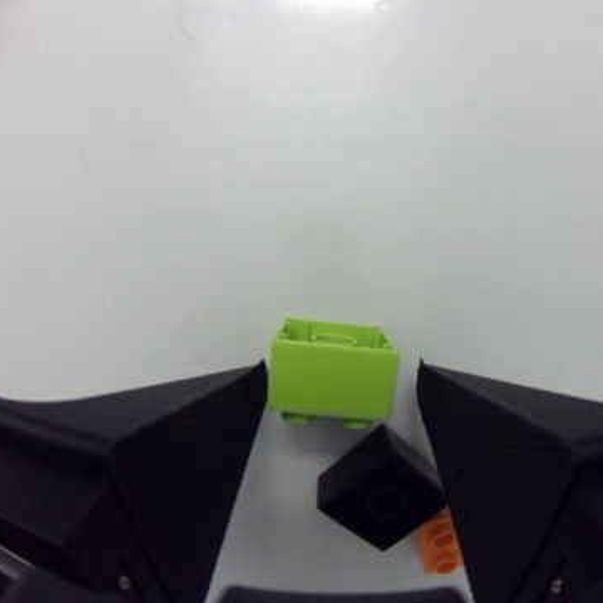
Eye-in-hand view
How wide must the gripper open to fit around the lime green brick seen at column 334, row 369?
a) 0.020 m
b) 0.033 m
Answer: b
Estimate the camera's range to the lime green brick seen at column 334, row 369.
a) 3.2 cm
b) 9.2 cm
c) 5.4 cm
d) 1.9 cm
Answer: b
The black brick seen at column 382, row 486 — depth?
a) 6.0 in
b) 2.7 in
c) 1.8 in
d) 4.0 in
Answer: d
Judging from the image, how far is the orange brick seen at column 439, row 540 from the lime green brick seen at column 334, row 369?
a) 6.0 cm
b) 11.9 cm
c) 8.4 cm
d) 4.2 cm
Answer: c
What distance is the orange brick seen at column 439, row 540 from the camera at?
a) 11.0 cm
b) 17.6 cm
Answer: a
